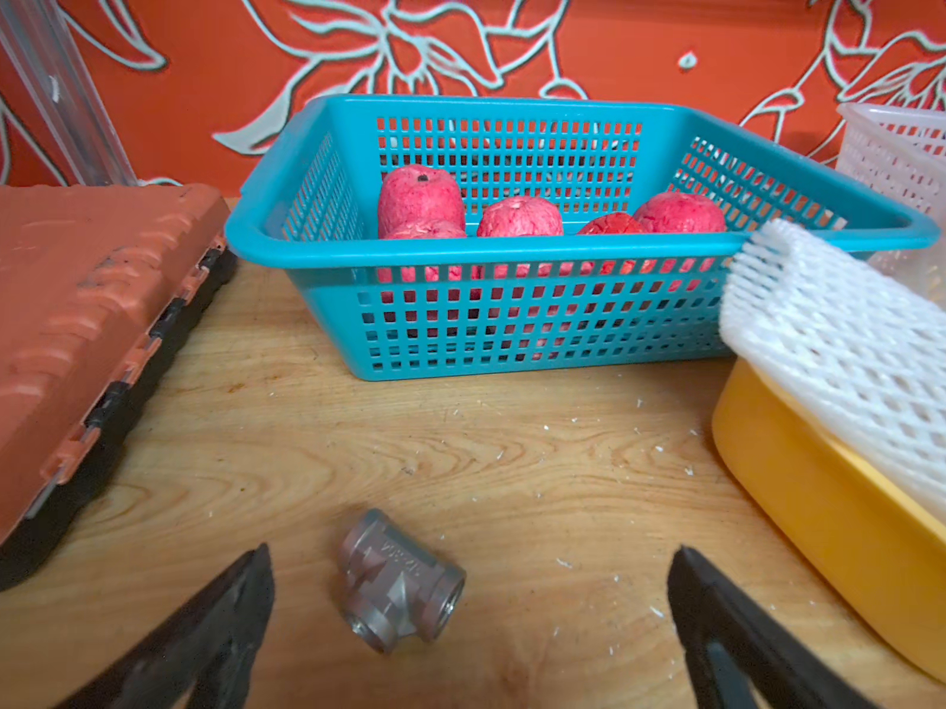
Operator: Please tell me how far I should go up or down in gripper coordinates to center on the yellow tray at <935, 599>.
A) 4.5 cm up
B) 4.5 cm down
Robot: B)
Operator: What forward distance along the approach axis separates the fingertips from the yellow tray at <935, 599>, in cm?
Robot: 2.0 cm
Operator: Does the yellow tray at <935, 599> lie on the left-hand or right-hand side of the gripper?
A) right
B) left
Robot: A)
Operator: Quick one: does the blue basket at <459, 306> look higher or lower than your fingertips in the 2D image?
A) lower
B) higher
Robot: B)
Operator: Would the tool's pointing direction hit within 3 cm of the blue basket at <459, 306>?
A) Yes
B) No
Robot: A)
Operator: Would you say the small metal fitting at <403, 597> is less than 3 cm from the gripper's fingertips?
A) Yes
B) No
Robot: B)
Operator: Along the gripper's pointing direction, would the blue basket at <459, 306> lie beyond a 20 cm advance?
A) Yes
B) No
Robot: B)
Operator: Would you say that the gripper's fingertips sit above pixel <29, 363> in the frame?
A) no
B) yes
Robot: A)
